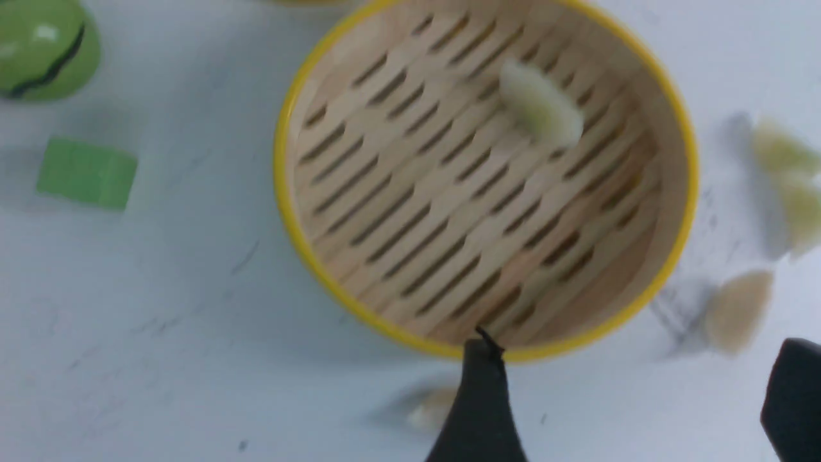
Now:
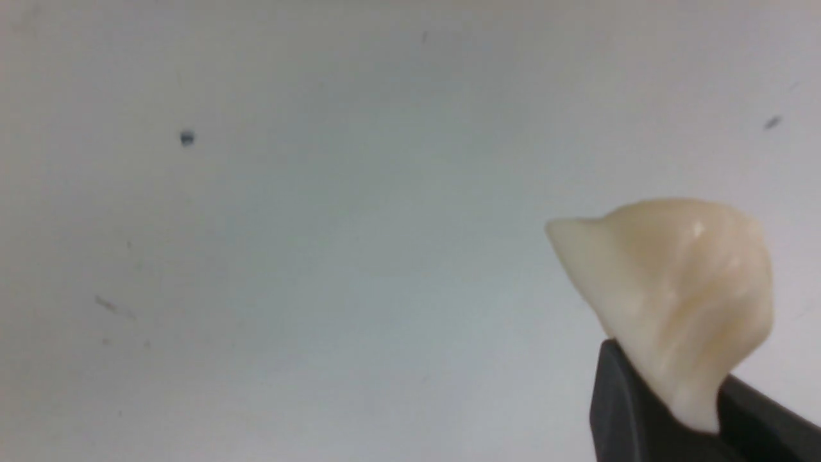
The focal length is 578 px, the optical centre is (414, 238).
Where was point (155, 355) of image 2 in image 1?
out of view
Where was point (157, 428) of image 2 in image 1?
out of view
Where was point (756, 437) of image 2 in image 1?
on the gripper
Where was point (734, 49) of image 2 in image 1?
[518, 405]
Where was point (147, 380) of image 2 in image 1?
out of view
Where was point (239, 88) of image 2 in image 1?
[259, 442]
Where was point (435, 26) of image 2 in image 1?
[364, 402]
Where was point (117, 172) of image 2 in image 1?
out of view
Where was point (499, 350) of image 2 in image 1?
out of view
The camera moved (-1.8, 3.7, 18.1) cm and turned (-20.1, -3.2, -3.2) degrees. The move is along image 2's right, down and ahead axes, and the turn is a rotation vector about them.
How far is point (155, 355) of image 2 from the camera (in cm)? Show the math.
Match in image 1: out of view, so can't triangulate
Depth by eye: about 20.8 cm
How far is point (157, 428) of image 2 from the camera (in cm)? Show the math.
Match in image 1: out of view, so can't triangulate
Depth by eye: about 21.6 cm
